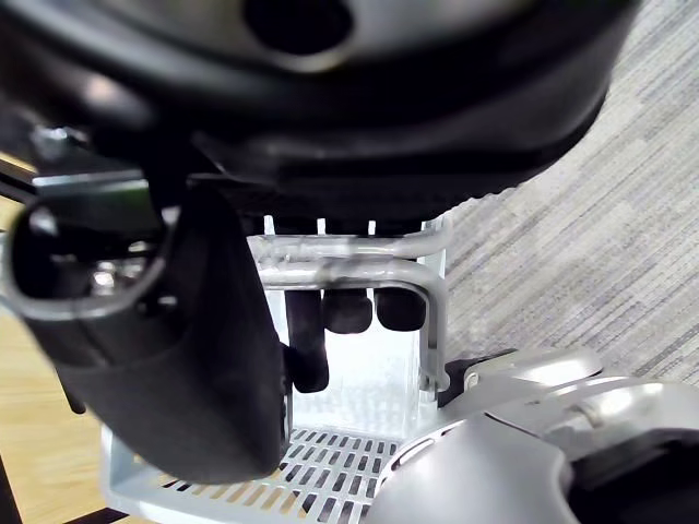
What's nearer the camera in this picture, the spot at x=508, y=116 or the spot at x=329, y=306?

The spot at x=508, y=116.

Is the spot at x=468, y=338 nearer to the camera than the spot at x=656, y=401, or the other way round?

The spot at x=656, y=401.

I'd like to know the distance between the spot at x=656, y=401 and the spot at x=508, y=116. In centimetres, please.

12.9 cm.

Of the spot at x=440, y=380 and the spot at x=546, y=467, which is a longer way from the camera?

The spot at x=440, y=380.

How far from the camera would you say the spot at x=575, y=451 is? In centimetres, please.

10.6 cm.

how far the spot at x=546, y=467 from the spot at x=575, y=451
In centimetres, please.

1.4 cm.

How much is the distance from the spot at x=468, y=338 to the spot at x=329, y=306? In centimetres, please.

57.2 cm.

